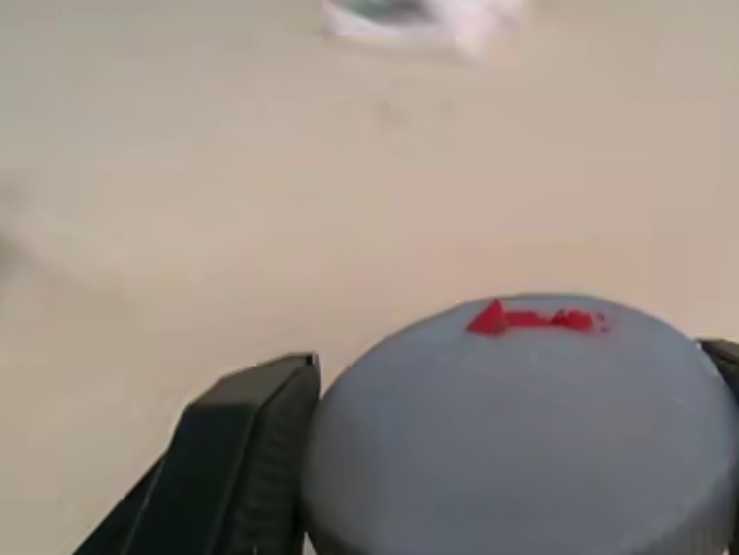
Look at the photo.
Question: Say how far the spot at pixel (340, 56) is from the spot at pixel (686, 531).
A) 58.4 in B) 13.8 in C) 28.4 in D) 119.8 in
Answer: B

Question: Can you tell how far the spot at pixel (340, 56) is from the camera?
A) 15.5 in B) 7.2 in C) 3.4 in
Answer: A

Question: Estimate depth: the spot at pixel (417, 553).
A) 12.0 in B) 5.8 in C) 1.3 in D) 2.8 in
Answer: D

Question: Kindly provide the distance between the spot at pixel (588, 406) and the spot at pixel (228, 413).
A) 0.5 in B) 1.4 in C) 2.3 in D) 0.8 in
Answer: B

Question: How far from the camera would you say the spot at pixel (588, 406) is?
A) 1.5 in B) 3.2 in C) 15.4 in D) 7.0 in
Answer: B

